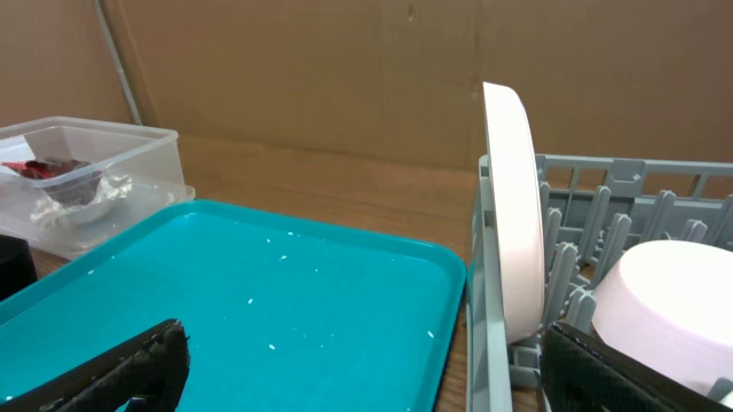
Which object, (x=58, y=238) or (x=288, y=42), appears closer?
(x=58, y=238)

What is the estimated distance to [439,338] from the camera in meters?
0.31

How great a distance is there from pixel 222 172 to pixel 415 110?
0.35 metres

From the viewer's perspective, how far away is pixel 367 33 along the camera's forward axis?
588mm

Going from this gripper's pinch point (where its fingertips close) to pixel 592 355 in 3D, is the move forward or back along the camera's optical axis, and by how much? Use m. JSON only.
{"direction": "back", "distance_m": 0.020}

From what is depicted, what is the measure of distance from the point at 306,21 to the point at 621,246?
1.835ft

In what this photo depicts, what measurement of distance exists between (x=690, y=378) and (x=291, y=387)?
0.25m

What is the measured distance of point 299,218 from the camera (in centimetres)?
46.5

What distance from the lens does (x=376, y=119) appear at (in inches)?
25.54

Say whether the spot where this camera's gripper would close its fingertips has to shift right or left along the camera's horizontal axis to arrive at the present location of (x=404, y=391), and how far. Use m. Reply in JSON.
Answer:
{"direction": "right", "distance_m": 0.031}

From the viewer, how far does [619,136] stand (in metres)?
0.51

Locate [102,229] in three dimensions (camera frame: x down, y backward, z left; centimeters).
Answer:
(3.1, -45.1, 31.9)

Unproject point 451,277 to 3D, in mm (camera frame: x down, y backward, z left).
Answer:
(74, -373, -89)

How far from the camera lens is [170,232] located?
47.9 centimetres

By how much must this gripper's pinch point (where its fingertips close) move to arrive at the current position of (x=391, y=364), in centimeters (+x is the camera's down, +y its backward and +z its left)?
(9.1, -19.6, -2.2)

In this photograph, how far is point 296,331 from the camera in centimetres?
32.4

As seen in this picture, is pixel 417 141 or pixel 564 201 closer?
pixel 564 201

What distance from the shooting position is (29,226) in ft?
1.48

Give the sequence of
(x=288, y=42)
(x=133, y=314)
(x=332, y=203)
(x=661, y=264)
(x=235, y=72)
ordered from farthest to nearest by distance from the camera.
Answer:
(x=235, y=72) → (x=288, y=42) → (x=332, y=203) → (x=133, y=314) → (x=661, y=264)

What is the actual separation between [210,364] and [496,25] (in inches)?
20.73

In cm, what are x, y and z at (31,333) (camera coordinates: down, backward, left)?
(11.8, -33.6, 30.2)

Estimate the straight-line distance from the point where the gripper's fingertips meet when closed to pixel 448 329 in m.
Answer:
0.23

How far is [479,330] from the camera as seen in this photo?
0.779ft

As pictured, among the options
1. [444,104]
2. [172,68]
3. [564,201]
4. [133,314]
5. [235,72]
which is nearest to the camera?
[133,314]

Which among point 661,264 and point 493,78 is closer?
point 661,264

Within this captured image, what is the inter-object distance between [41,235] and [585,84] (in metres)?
0.72

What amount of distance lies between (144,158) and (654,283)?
534 mm
